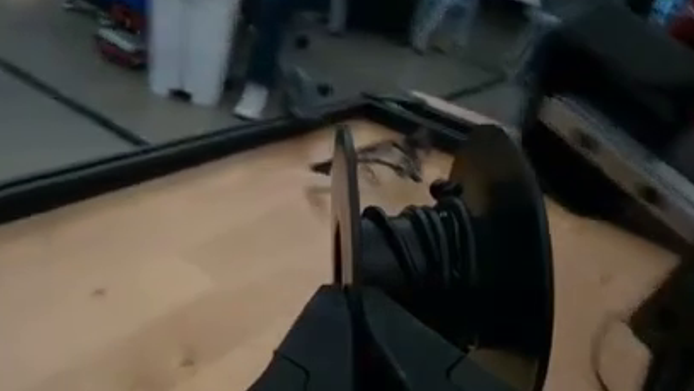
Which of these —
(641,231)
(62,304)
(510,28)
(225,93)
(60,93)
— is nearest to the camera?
(62,304)

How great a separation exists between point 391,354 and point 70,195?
34.9 cm

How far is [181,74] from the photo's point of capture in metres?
2.721

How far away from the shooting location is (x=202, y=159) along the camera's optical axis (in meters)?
0.460

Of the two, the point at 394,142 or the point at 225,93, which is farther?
the point at 225,93

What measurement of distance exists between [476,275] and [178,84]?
2.825 metres

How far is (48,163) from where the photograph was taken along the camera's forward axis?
6.335ft

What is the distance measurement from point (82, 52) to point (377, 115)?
3011 millimetres

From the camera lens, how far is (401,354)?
3.01 inches

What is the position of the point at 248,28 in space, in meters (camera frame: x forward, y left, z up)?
(2.956, 0.535, 0.892)

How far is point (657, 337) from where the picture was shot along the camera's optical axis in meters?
0.130

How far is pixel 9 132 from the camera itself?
6.801 ft

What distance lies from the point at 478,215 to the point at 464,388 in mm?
80

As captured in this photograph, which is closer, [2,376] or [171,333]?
[2,376]

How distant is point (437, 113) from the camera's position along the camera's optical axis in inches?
26.00

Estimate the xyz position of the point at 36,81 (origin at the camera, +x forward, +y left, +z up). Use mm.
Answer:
(2583, 1508, 555)

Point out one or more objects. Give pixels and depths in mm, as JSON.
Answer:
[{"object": "flat round spool", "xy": [466, 255], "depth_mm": 139}]

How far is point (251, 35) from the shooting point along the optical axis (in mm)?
2977
